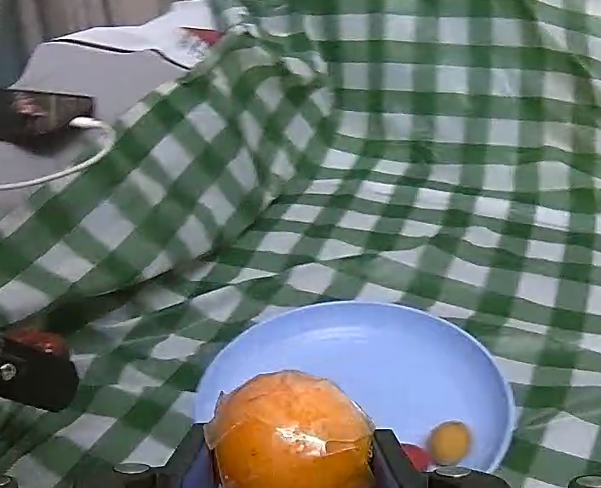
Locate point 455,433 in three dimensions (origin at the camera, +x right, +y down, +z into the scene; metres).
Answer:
(0.092, 0.111, 0.357)

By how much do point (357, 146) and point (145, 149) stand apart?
283 mm

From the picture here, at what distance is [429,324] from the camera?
44.7 centimetres

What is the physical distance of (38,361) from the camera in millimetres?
180

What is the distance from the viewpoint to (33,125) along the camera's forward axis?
45.8cm

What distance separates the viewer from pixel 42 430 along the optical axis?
394mm

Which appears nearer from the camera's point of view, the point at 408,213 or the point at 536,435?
the point at 536,435

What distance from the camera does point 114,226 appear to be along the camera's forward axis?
481 millimetres

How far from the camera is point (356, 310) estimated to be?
0.466 meters

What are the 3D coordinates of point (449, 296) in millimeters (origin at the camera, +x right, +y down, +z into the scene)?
(122, 42, 511)

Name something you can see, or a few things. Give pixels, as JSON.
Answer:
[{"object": "film-wrapped orange", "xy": [292, 456]}]

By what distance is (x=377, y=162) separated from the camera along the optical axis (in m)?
0.714

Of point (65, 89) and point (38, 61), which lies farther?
point (38, 61)

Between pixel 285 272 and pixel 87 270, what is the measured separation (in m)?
0.174

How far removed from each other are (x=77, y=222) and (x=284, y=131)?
295 mm

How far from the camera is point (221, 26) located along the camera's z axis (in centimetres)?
68.1

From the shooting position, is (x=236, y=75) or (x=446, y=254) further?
(x=236, y=75)

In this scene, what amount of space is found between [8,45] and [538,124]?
798 millimetres
